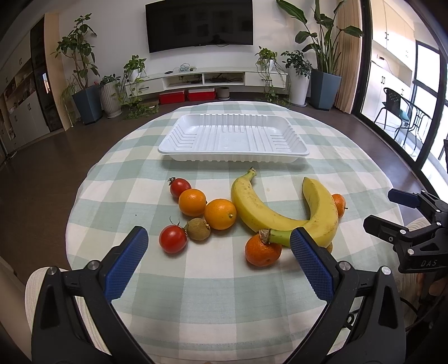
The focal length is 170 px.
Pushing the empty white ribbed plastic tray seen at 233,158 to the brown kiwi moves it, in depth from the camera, closer
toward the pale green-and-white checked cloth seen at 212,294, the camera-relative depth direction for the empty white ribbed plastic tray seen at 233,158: closer
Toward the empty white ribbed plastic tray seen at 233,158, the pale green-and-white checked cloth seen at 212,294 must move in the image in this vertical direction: up.
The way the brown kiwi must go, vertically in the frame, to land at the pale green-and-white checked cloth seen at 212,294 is down.
